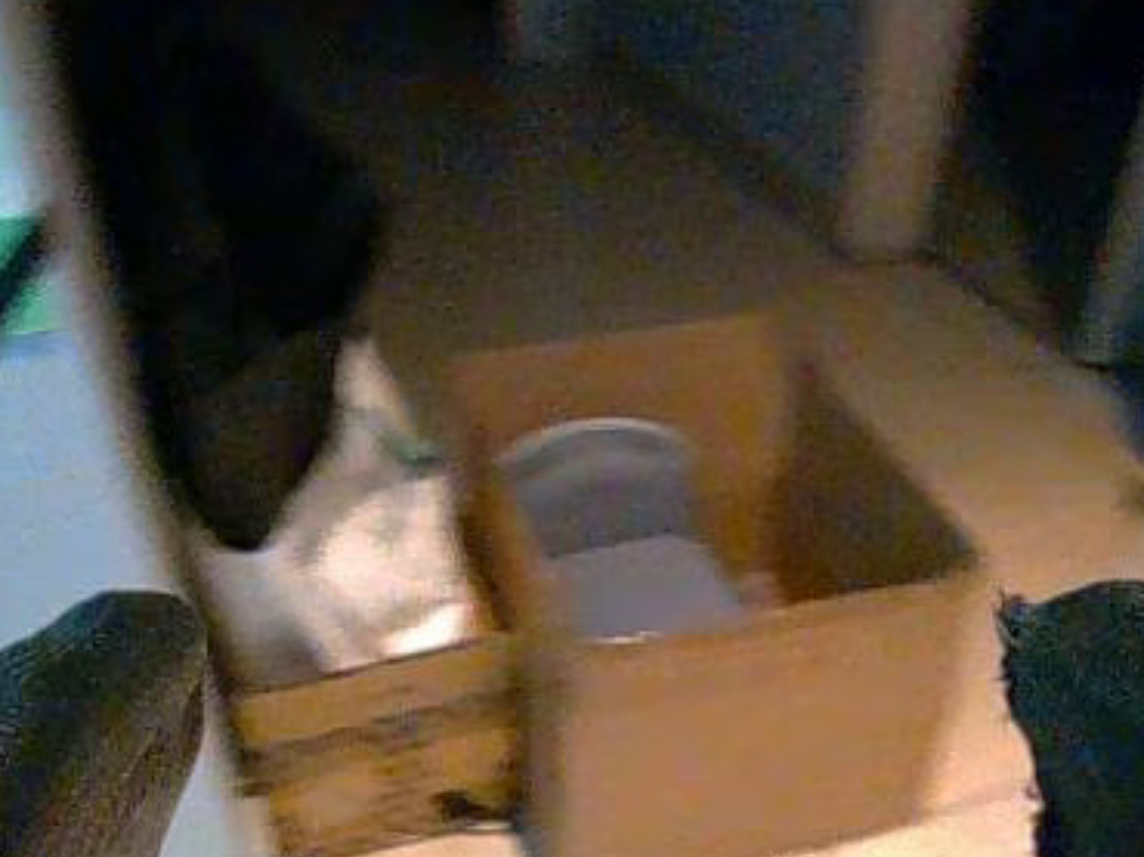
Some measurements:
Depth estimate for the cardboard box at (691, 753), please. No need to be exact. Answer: Its depth is about 83 cm.
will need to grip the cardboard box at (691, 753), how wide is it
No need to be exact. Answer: The cardboard box at (691, 753): about 31 cm.
